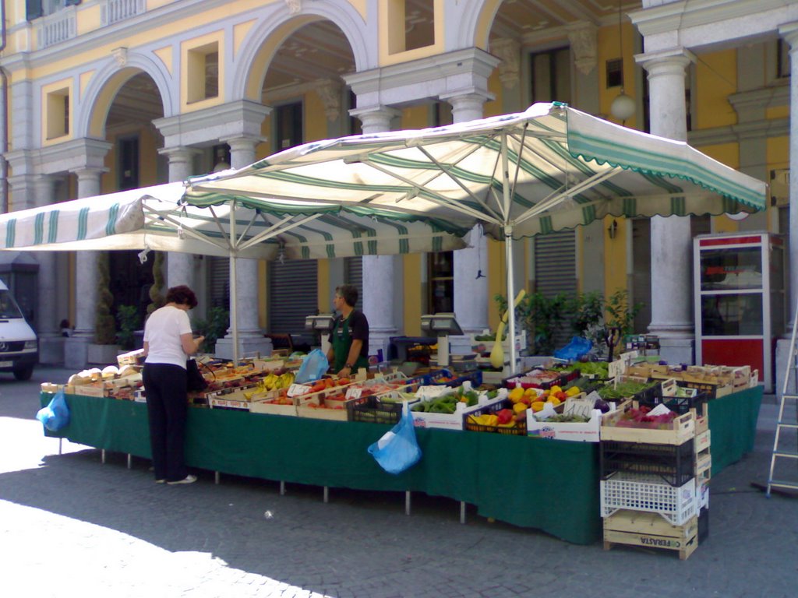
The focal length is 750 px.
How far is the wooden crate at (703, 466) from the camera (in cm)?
528.9
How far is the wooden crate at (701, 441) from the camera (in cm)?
534.0
